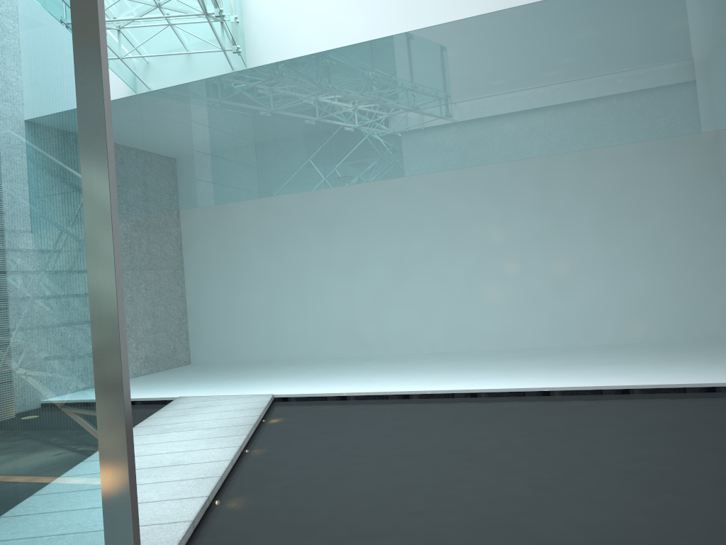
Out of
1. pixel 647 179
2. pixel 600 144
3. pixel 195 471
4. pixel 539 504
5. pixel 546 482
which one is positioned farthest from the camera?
pixel 647 179

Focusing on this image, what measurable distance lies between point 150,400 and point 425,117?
3.31 meters

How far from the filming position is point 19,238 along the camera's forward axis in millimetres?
1857

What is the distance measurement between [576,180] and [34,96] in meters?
5.55

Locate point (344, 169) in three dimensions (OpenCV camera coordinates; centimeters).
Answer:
(-14, -63, 483)

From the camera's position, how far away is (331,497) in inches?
102

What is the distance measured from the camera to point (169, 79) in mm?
5414

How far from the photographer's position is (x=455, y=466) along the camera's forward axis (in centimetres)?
286

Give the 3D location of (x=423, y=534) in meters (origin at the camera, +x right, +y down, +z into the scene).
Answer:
(0.21, 0.96, 2.13)

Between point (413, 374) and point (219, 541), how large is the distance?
3.32 metres

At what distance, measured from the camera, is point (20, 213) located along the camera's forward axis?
6.10 feet

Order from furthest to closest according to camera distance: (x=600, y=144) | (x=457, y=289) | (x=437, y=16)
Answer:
(x=457, y=289) → (x=437, y=16) → (x=600, y=144)

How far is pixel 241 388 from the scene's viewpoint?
216 inches

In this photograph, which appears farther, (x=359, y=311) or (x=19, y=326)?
(x=359, y=311)

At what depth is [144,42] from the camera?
15.7ft

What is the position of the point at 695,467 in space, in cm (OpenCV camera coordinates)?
(136, 88, 257)

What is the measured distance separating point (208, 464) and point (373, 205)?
4.50 metres

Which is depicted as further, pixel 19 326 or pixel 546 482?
pixel 546 482

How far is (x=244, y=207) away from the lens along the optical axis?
7.77 meters

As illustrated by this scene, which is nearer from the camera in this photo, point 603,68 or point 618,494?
point 618,494

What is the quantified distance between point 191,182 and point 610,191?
13.3 ft

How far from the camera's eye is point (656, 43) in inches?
161

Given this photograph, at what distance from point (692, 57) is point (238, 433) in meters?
3.67
